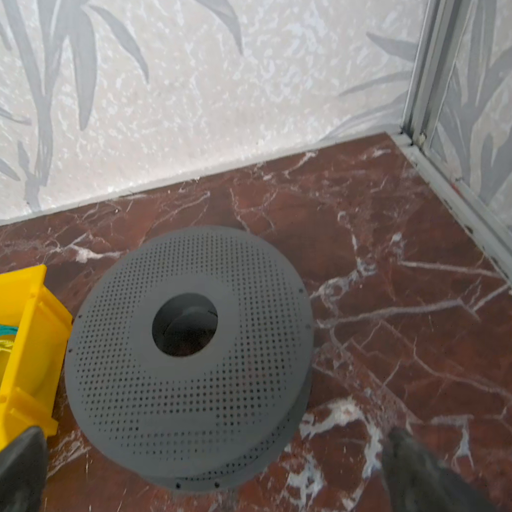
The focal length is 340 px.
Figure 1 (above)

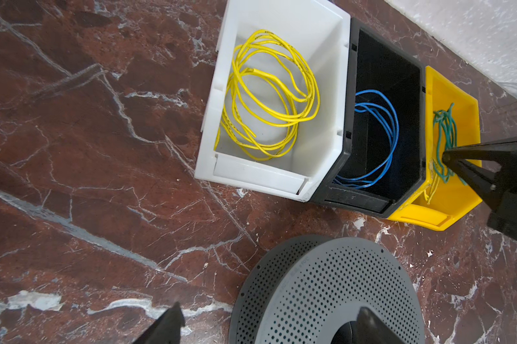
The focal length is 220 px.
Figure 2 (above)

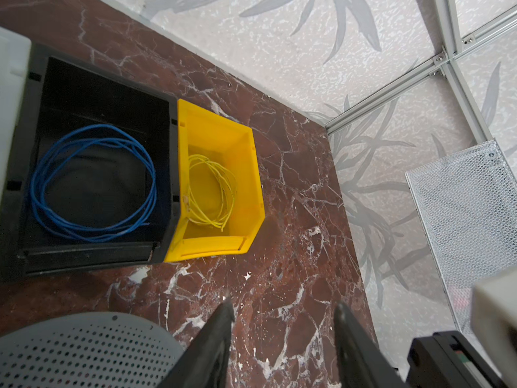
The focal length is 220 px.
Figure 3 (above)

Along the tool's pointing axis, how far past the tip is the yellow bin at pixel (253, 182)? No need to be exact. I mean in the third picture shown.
24 cm along the approach axis.
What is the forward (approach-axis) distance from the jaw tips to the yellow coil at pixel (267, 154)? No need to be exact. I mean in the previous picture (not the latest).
About 18 cm along the axis.
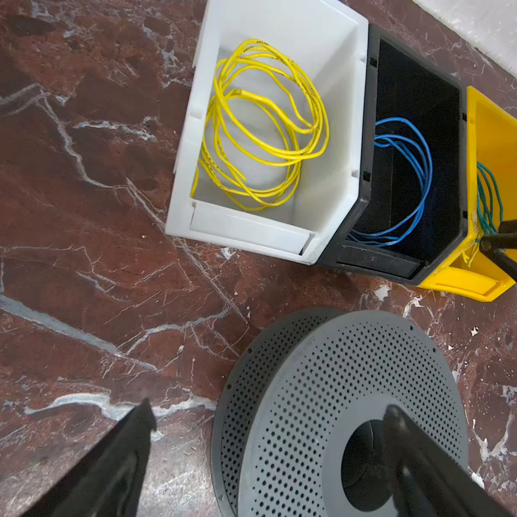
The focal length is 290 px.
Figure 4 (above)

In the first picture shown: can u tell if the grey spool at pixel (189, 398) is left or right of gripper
Confirmed: left.
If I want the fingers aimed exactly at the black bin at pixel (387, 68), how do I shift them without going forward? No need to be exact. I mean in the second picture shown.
15 cm to the right and 10 cm up, then it's aligned.
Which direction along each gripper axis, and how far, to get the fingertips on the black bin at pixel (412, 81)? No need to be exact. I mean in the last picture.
14 cm to the right, 10 cm up and 25 cm forward in the gripper frame.
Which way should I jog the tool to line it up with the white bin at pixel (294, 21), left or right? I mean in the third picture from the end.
Hmm, right.
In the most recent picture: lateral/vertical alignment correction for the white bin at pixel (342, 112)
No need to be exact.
It needs 6 cm to the right and 8 cm up.
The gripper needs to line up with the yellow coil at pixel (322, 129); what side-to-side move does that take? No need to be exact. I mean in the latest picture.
Looks like 5 cm to the right.
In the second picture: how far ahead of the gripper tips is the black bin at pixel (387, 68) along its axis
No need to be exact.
That'd be 25 cm.
